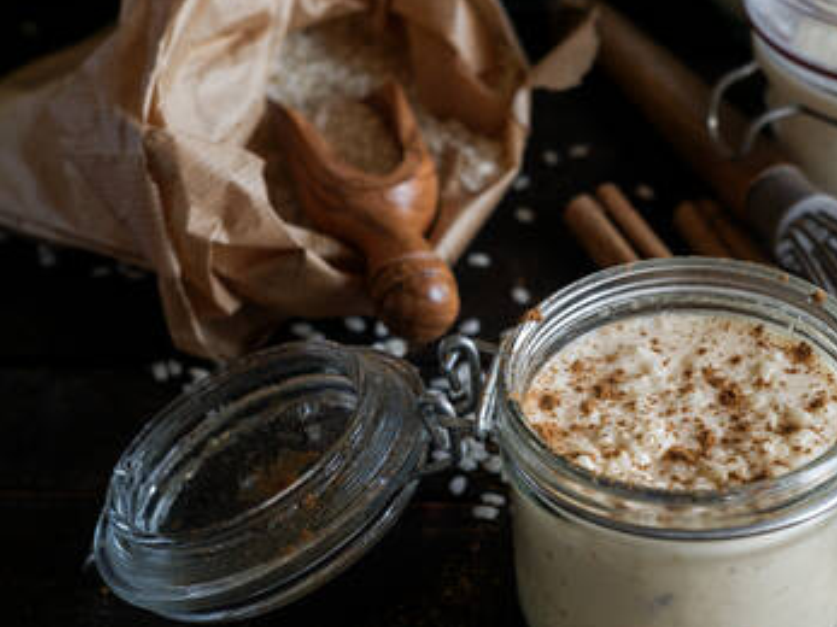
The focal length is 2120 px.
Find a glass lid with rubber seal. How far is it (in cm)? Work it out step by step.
Pixel: (266, 481)
Edges: (107, 577), (420, 389)
Span in pixels = √((420 - 107)² + (577 - 389)²) = 365 px
Physical span ≈ 9.2 cm
Depth = focal length × physical span / span in pixels = 2120 × 9.2 / 365 = 53.4 cm
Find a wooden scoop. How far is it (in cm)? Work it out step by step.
Pixel: (377, 215)
Edges: (273, 102), (442, 333)
Span in pixels = √((442 - 273)² + (333 - 102)²) = 286 px
Physical span ≈ 8.3 cm
Depth = focal length × physical span / span in pixels = 2120 × 8.3 / 286 = 61.5 cm
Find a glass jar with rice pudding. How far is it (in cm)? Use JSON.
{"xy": [577, 526], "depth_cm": 48.1}
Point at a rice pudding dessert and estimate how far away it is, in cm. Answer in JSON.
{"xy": [703, 452], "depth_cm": 49.2}
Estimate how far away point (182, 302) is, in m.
0.614
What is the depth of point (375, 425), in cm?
53.1
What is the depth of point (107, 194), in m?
0.632
